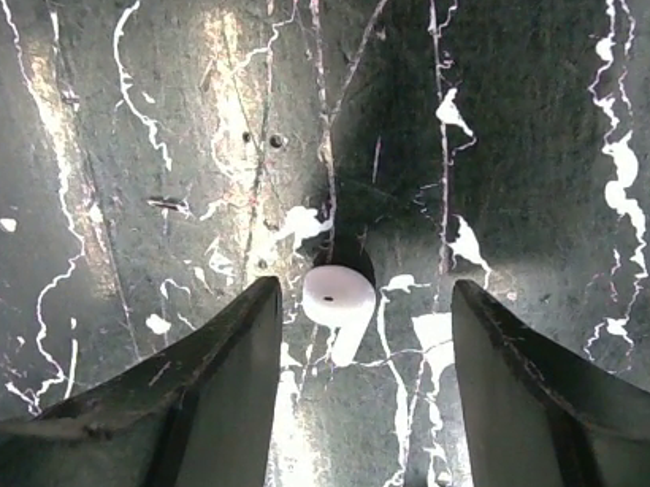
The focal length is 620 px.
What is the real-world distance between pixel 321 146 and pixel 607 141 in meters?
0.07

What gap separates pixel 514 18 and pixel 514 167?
34mm

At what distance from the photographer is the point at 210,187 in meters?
0.16

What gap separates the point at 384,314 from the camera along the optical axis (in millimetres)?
167

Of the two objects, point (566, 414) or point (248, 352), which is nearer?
point (566, 414)

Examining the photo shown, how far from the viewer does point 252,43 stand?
140 mm

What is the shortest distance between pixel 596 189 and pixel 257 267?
0.09 m

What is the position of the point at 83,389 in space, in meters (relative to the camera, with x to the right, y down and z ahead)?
(-0.075, 0.045, 0.200)

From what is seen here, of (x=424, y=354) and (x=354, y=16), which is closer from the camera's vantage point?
(x=354, y=16)

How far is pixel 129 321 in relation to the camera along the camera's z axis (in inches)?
7.25

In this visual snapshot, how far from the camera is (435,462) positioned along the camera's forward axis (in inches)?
7.43

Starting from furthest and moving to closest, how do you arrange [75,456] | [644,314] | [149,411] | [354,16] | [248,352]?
[644,314] > [354,16] > [248,352] > [149,411] > [75,456]

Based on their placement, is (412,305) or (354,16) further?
(412,305)

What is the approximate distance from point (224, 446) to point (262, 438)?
0.03 m

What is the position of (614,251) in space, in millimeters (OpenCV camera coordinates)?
(71, 2, 147)

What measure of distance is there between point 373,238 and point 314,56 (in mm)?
47

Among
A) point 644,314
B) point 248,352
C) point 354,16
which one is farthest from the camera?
point 644,314

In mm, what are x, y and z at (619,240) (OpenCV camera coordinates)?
(71, -1, 145)

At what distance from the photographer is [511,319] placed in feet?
0.37

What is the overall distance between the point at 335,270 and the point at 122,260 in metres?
0.06

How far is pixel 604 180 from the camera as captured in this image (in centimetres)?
13.9

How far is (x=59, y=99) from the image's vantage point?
0.509 feet

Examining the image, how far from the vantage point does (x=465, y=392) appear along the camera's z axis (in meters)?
0.13
